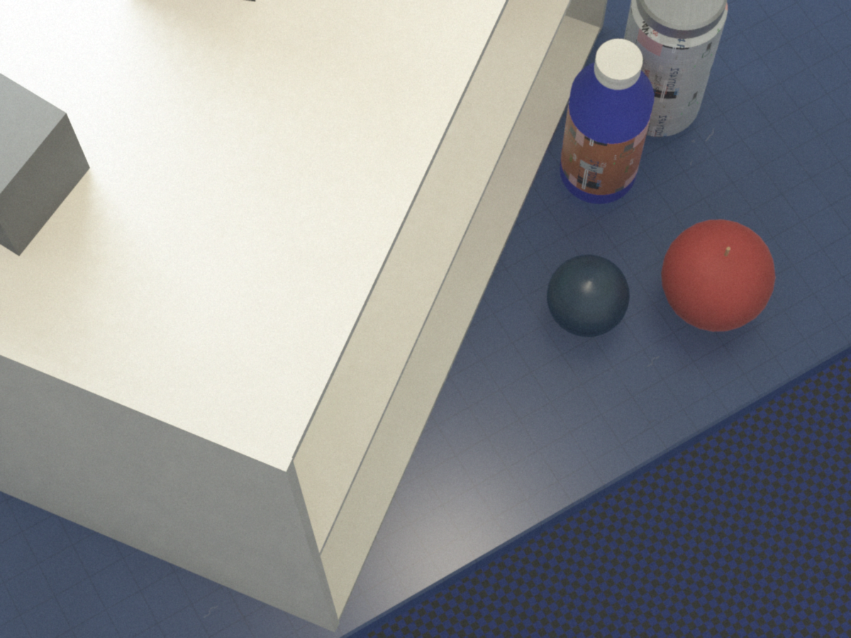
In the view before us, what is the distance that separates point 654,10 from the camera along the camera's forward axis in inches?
43.26

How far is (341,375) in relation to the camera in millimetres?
968

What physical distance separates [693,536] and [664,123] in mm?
914

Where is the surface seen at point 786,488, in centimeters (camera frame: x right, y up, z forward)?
(43.7, -20.4, 203.8)

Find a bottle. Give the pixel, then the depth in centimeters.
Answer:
[606, 124], 111.0 centimeters

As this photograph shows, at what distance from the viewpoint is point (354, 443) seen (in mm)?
953

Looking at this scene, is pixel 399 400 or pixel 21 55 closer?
pixel 21 55

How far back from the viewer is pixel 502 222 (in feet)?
3.95

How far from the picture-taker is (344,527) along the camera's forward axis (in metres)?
1.12

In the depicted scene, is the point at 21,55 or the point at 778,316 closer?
the point at 21,55

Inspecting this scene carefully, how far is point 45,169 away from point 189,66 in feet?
0.33

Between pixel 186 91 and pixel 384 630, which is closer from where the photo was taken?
pixel 186 91

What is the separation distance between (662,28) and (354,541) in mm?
393

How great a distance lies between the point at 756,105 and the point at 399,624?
0.94 meters

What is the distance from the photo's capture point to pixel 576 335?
1158mm

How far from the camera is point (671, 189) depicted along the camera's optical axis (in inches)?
48.00

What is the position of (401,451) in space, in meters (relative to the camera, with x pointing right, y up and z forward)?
(-0.017, -0.090, 1.141)

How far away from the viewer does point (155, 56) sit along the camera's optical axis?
0.84m
